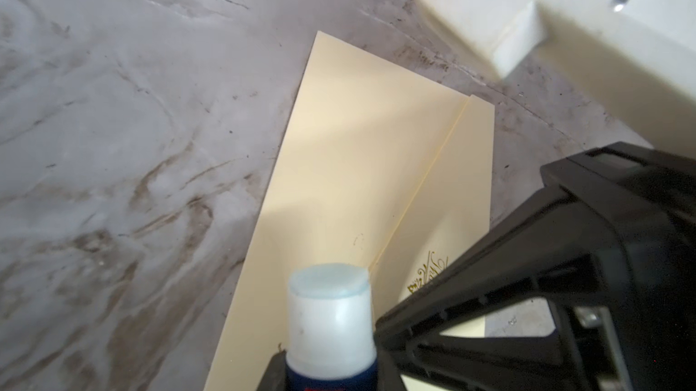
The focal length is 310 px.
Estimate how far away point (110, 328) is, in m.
0.104
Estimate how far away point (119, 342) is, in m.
0.103
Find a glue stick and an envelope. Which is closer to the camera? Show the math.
Glue stick: at (330, 351), depth ≈ 7.8 cm
Envelope: at (376, 200), depth ≈ 14.3 cm
Depths: 7.8 < 14.3
Closer: glue stick
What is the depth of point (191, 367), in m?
0.107
